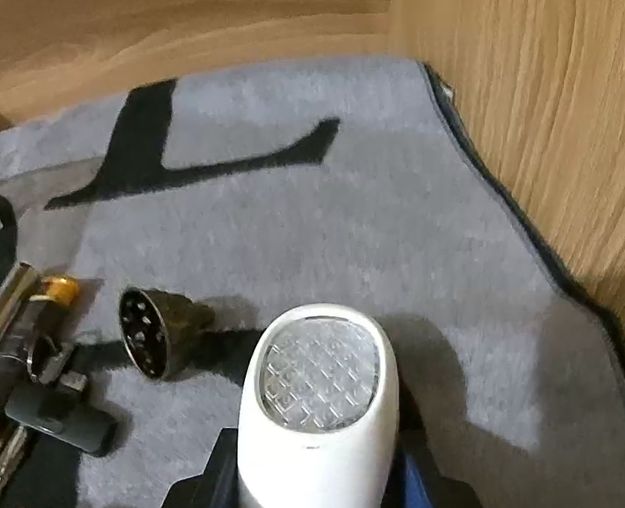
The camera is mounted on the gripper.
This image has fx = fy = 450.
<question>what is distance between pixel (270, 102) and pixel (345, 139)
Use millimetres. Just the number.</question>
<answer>67</answer>
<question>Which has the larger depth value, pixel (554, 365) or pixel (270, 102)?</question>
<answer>pixel (270, 102)</answer>
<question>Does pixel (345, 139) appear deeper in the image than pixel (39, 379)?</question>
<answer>Yes.</answer>
